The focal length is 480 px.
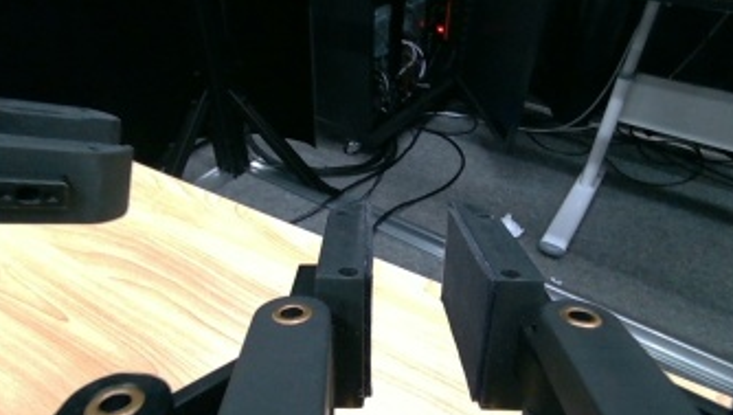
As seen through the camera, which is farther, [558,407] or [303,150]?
[303,150]

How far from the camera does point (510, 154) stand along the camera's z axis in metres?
1.69

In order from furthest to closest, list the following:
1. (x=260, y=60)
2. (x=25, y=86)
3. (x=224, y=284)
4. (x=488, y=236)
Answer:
(x=260, y=60), (x=25, y=86), (x=224, y=284), (x=488, y=236)

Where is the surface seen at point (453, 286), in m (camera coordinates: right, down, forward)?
(0.018, 0.016, 0.097)

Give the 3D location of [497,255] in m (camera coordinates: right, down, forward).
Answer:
(0.022, 0.008, 0.082)

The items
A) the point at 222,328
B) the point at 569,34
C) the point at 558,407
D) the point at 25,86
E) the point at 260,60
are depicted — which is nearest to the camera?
the point at 558,407

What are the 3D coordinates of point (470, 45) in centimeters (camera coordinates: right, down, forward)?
(38.5, -59.8, 177.7)

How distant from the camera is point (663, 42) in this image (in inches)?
55.74

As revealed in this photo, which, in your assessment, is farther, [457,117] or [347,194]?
[457,117]

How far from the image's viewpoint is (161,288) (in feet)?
1.28

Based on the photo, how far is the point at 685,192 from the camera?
150.2cm

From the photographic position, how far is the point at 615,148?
1.71 metres

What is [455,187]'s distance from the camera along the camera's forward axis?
1.53m

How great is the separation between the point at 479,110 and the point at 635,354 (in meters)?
1.72

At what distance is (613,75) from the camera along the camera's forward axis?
161.7cm

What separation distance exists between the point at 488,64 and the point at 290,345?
5.502ft

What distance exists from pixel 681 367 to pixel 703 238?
0.49 metres

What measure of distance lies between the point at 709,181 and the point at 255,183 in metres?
1.48

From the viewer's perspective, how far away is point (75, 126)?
6.47 inches

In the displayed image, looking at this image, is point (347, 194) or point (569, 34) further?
point (569, 34)

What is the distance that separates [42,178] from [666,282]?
138.4 centimetres

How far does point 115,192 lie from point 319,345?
110mm

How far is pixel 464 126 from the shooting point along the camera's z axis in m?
1.85
